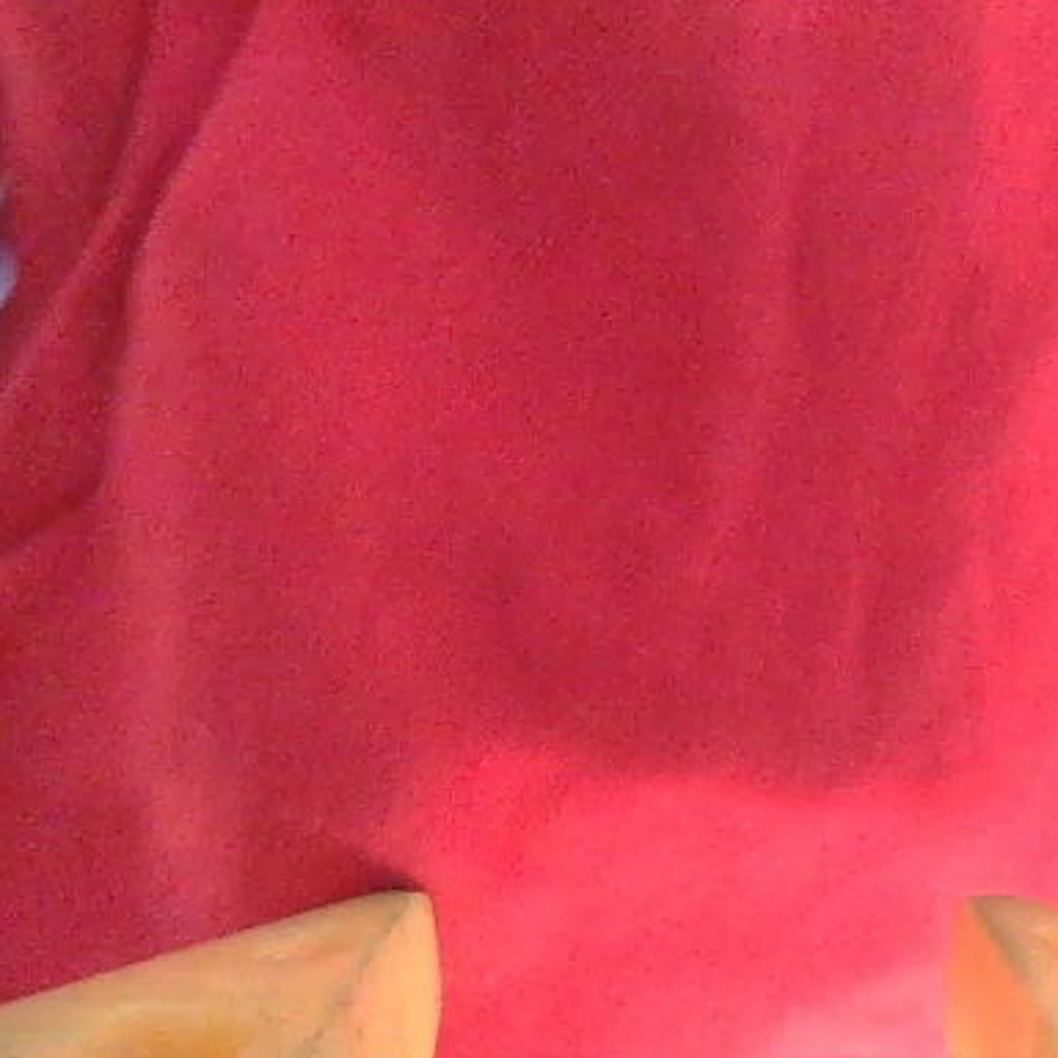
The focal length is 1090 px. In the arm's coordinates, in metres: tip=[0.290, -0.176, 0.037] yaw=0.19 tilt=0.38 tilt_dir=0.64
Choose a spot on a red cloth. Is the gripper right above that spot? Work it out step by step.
Red cloth: at (706, 431)
Spot straight below the gripper: (665, 835)
Offset right in the picture ≈ 0.005 m
Offset up in the picture ≈ 0.038 m
Picture right, in the arm's axes = (cos(yaw), sin(yaw)) = (cos(0.19), sin(0.19)) = (0.982, 0.189)
Picture up, in the arm's axes = (-sin(yaw), cos(yaw)) = (-0.189, 0.982)
Move = offset right * picture right + offset up * picture up = 0.005 * (0.982, 0.189) + 0.038 * (-0.189, 0.982) = (-0.002, 0.038) m
New position = tip + move = (0.290, -0.176) + (-0.002, 0.038) = (0.288, -0.138) m
Length of the move = sqrt((-0.002)^2 + 0.038^2) = 0.038 m
Lined up (within 0.02 m)? 0.038 >= 0.02, so no
